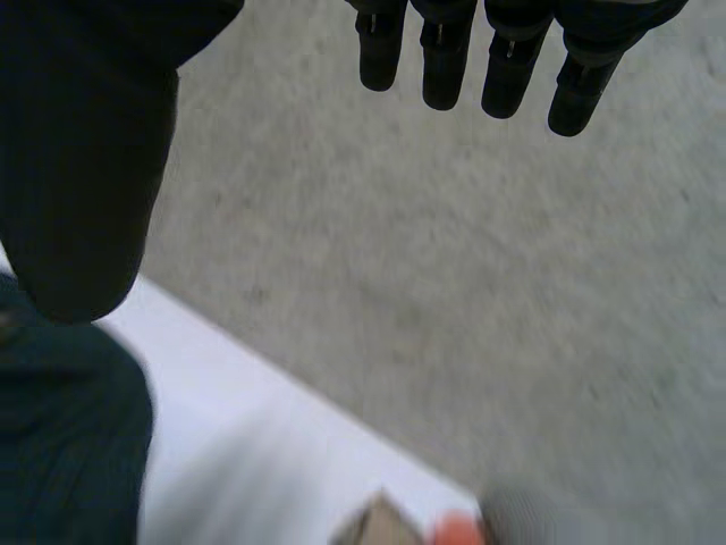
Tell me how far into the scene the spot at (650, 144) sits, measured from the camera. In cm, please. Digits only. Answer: 52.3
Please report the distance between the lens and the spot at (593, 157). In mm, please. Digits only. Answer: 533
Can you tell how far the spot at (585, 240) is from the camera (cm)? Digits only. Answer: 54.8
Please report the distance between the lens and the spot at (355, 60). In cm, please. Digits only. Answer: 54.9
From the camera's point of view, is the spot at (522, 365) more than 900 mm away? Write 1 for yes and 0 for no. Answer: 0
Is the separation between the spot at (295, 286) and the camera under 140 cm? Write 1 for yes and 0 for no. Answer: 1
